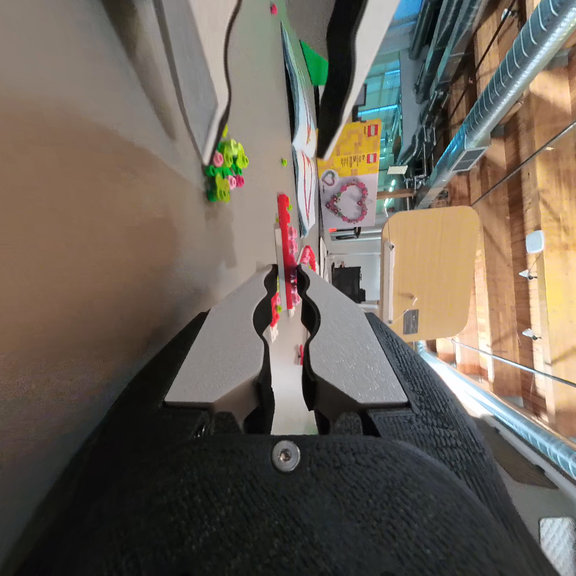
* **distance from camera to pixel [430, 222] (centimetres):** 57
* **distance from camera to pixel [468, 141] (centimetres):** 361
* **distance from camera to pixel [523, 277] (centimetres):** 374
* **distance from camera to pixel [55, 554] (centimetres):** 4
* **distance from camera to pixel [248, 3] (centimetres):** 19
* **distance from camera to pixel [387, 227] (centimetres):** 56
